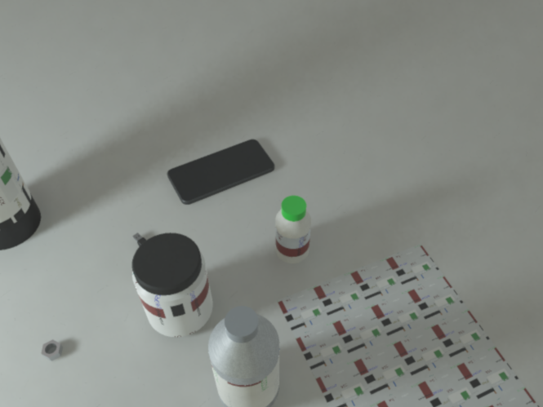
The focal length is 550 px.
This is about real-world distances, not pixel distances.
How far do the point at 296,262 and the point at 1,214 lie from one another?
36.9 centimetres

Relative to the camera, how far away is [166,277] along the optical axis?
22.58 inches

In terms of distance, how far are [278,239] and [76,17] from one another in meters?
0.669

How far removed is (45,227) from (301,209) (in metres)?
0.356

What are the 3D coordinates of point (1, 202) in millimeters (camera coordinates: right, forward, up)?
(-325, 676, 1)

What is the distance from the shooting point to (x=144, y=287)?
57.3 centimetres

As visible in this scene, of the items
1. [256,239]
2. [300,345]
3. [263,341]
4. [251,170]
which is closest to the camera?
[263,341]

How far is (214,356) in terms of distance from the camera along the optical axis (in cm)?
51.5

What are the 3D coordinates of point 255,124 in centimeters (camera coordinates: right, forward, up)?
(-2.4, 87.7, 12.6)

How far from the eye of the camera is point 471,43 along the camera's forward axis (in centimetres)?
100.9

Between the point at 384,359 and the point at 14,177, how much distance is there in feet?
1.623

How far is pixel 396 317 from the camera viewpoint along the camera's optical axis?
0.663m

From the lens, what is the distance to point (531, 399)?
59.9 centimetres

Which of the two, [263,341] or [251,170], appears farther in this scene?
[251,170]

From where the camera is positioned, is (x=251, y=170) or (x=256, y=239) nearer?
(x=256, y=239)

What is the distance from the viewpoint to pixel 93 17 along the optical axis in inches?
41.91

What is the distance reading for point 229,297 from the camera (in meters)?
0.684

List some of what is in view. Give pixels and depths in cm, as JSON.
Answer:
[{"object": "phone", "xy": [220, 171], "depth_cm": 80.3}, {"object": "bottle", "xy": [292, 230], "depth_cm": 66.0}, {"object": "nut", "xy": [48, 347], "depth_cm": 64.1}, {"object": "jar", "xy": [172, 284], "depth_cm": 56.9}]
